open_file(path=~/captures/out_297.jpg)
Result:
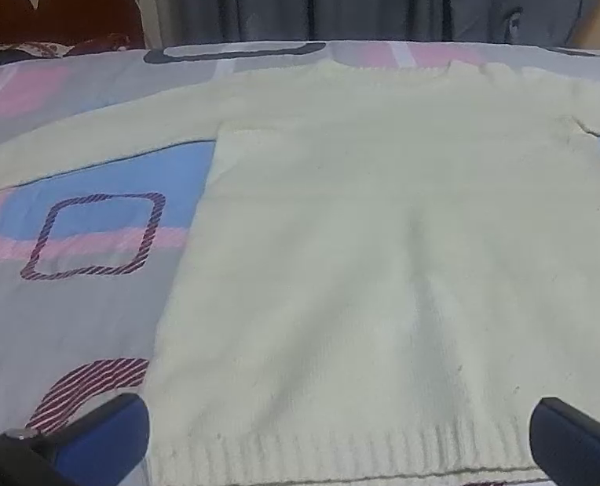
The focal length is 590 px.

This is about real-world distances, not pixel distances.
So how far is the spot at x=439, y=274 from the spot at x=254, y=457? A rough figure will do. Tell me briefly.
approx 0.17 m
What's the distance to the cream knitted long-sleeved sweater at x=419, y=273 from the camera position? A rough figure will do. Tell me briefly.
It's 0.37 m away.
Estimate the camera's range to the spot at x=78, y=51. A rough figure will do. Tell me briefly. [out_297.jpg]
Roughly 1.49 m.
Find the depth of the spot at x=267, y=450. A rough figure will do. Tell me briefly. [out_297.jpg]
Approximately 0.27 m.
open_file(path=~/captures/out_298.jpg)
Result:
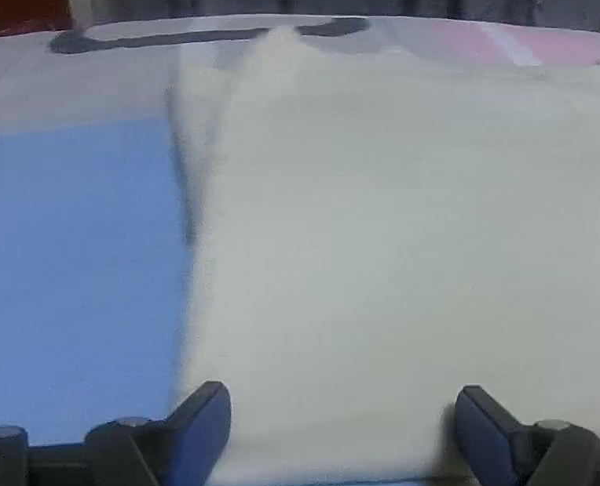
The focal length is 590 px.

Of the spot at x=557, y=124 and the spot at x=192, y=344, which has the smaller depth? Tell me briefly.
The spot at x=192, y=344 sits closer.
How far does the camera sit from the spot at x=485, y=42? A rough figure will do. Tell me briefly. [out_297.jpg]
The depth is 1.47 m.
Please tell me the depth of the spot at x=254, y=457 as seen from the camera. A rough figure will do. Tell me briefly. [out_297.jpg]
0.27 m or so.
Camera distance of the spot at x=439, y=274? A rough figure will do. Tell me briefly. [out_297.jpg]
Maybe 0.37 m.
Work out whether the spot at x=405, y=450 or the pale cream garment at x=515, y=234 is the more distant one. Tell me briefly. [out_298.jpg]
It would be the pale cream garment at x=515, y=234.
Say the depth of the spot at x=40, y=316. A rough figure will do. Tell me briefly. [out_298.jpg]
Looks like 0.17 m.
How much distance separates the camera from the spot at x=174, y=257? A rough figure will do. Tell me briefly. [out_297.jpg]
Roughly 0.40 m.
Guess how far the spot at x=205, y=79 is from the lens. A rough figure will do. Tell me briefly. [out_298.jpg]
The spot at x=205, y=79 sits about 0.31 m away.
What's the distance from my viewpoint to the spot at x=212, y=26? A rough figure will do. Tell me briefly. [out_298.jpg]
I'd say 0.40 m.
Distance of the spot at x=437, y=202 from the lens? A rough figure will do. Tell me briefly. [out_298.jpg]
About 0.21 m from the camera.
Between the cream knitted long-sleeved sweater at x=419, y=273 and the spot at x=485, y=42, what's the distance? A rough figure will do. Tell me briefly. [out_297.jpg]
Just about 1.30 m.
